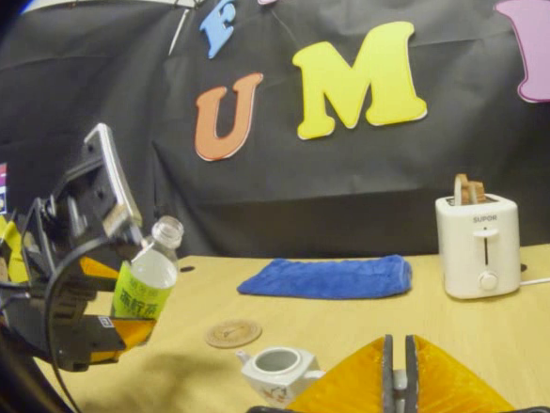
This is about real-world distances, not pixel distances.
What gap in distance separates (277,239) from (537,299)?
0.691 m

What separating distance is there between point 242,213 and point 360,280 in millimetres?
512

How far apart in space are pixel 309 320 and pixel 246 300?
174mm

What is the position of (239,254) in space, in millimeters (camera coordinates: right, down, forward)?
(-128, 176, 1003)

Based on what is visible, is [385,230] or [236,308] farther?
[385,230]

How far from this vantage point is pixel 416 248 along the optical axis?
2.113ft

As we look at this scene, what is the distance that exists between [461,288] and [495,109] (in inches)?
16.94

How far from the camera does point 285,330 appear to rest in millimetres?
421

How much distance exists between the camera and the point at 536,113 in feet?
1.334

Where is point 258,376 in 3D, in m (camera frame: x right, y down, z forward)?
(-0.031, 0.160, 0.223)

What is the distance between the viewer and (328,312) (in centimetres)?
45.8

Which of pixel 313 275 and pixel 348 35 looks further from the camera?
pixel 348 35

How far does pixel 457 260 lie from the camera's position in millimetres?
376

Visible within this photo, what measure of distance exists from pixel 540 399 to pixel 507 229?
11.24 inches

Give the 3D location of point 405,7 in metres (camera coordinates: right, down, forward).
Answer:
(0.275, -0.614, 0.590)

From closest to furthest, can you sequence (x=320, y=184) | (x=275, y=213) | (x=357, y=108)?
1. (x=357, y=108)
2. (x=320, y=184)
3. (x=275, y=213)

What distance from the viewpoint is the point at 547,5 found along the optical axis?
1.003 feet

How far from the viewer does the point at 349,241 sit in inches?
29.28

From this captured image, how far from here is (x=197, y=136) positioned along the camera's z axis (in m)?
1.110

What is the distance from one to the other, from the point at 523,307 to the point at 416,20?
2.537 feet

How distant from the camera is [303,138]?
805 mm

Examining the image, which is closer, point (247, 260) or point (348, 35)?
point (348, 35)

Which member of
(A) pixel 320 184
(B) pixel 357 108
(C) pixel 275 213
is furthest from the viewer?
(C) pixel 275 213
